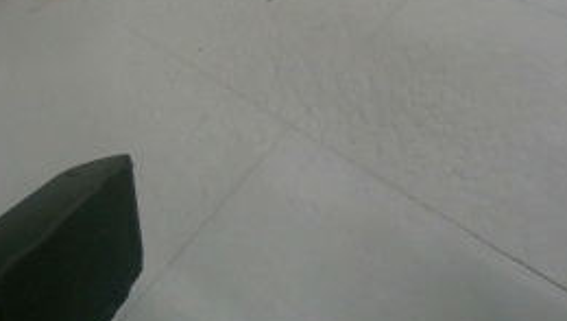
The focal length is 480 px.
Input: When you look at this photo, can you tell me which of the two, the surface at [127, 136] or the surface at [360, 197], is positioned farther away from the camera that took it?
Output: the surface at [127, 136]
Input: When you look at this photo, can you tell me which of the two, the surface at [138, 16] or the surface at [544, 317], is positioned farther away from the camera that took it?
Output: the surface at [138, 16]
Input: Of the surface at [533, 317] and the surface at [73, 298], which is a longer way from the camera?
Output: the surface at [533, 317]
